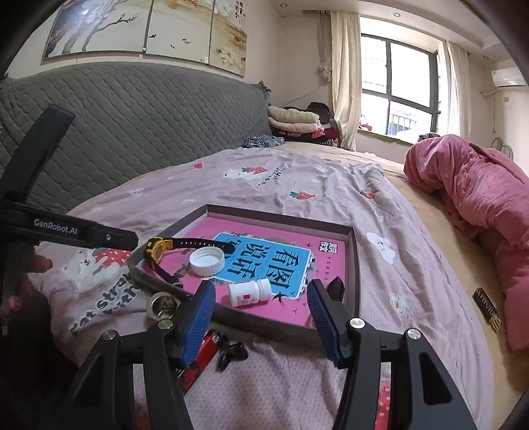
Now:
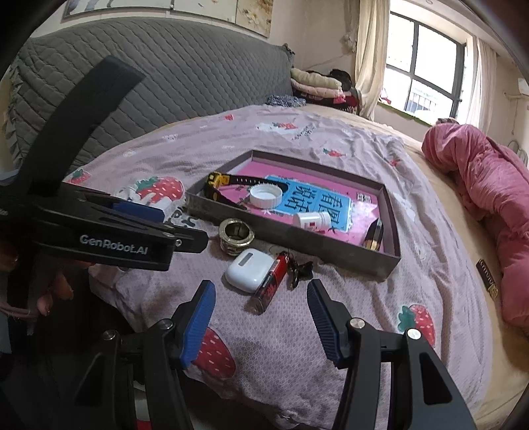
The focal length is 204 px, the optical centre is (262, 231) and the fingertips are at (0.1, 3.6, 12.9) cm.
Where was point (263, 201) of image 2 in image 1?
[201, 269]
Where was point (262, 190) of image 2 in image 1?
[205, 254]
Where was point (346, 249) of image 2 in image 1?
[284, 328]
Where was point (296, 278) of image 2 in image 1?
[223, 361]
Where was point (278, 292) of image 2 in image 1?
[203, 375]
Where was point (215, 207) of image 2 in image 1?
[150, 279]
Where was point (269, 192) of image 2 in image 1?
[214, 255]
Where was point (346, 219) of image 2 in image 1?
[300, 280]
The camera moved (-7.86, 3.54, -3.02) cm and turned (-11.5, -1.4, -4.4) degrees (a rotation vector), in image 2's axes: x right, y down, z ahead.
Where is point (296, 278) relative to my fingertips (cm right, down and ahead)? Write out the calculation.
Match in image 1: (223, 361)
Lens distortion: too large to triangulate
Estimated depth ≈ 21.8 cm
Right of the camera ≈ 3.7 cm
Down from the camera ≈ 5.2 cm
Offset = (right, down, depth) − fingertips = (3.7, 5.2, 21.8) − (0.1, 3.6, 12.9) = (3.6, 1.6, 8.9) cm
Between the fingers? no
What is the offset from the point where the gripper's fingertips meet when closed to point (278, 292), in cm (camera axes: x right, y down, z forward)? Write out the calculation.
Match in image 1: (203, 375)
Lens distortion: too large to triangulate
Estimated depth ≈ 21.1 cm
Right of the camera ≈ 1.6 cm
Down from the camera ≈ 6.5 cm
Offset = (right, down, depth) − fingertips = (1.6, 6.5, 21.1) − (0.1, 3.6, 12.9) = (1.5, 2.9, 8.2) cm
Between the fingers? no
